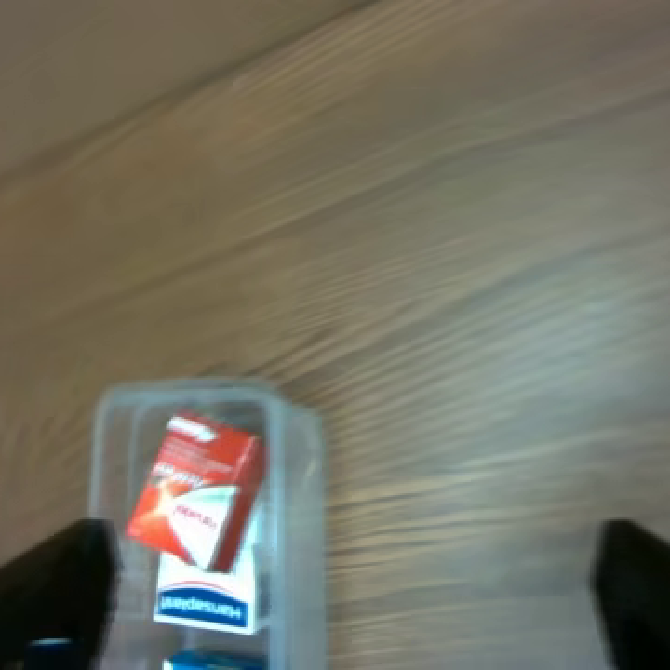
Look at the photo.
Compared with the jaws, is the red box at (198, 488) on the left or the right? Left
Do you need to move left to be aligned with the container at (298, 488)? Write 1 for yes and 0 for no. 1
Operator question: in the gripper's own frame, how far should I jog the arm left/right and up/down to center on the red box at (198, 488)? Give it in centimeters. 10 centimeters left / 18 centimeters down
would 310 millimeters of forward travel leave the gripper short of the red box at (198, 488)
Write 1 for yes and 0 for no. 0
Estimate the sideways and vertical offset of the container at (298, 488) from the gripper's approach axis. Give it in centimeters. 3 centimeters left / 19 centimeters down
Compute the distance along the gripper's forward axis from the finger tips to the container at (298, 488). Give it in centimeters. 25 centimeters
